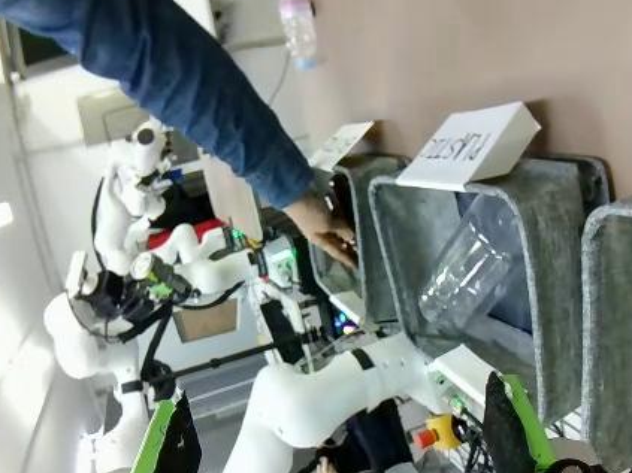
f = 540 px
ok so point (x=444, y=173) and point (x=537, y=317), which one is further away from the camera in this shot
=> point (x=444, y=173)
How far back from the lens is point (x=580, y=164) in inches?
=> approximately 16.3 inches
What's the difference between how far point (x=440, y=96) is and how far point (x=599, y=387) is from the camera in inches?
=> approximately 10.7 inches
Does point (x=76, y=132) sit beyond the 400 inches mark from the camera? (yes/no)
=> no
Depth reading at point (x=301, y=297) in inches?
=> approximately 80.9 inches
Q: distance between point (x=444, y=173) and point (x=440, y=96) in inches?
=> approximately 7.0 inches
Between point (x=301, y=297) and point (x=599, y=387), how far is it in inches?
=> approximately 68.5 inches
